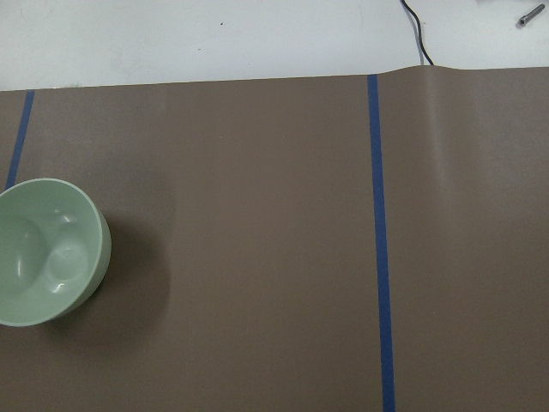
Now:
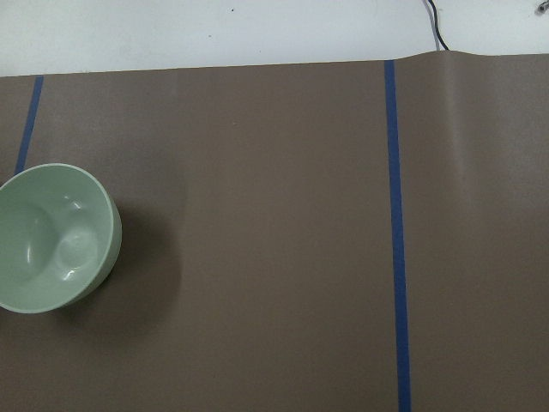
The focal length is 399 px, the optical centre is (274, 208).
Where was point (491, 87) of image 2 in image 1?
[471, 101]
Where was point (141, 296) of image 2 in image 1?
[130, 308]
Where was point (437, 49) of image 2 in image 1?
[420, 63]
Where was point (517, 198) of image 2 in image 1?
[497, 209]
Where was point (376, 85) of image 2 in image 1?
[359, 99]
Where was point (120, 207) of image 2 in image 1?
[110, 220]
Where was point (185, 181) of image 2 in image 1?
[174, 194]
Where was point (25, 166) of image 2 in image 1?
[16, 181]
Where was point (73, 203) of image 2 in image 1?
[63, 217]
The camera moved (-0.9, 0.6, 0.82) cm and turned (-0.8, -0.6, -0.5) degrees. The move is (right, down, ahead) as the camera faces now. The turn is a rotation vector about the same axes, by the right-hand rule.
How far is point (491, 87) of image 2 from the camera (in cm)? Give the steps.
Same point in image 1: (471, 101)
Lens distortion: small
With the camera's turn undone = (471, 101) rotated by (0.8, 0.6, 0.5) degrees = (478, 96)
Parallax in x = 478 - 491 = -13 px
Pixels from centre = 478 - 274 = 204 px
Depth = (focal length * move right - pixels from centre * move ahead) / parallax = (399 * (-0.9) - 204 * 0.82) / (-13) = (-359.1 - 167.28) / (-13) = -526.38 / (-13) = 40.5 cm
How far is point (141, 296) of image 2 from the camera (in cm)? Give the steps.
Same point in image 1: (130, 308)
Lens distortion: small
With the camera's turn undone = (130, 308) rotated by (0.8, 0.6, 0.5) degrees = (134, 301)
Parallax in x = 134 - 141 = -7 px, too small to triangulate
Estimated depth: about 38.1 cm
